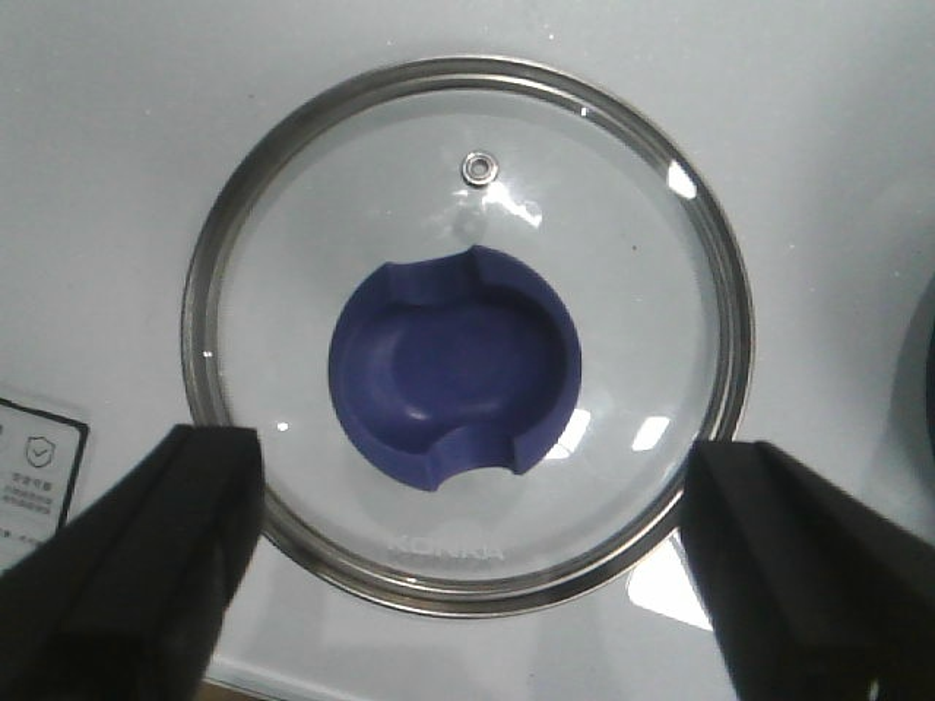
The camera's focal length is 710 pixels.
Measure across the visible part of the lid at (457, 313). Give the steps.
Actual size ≈ 17.7 cm
Edges: (320, 94), (618, 571)
Size in the image = √((618 - 320)² + (571 - 94)²) = 562 px
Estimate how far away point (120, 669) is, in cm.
6.7
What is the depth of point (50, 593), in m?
0.071
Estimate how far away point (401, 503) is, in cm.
23.5
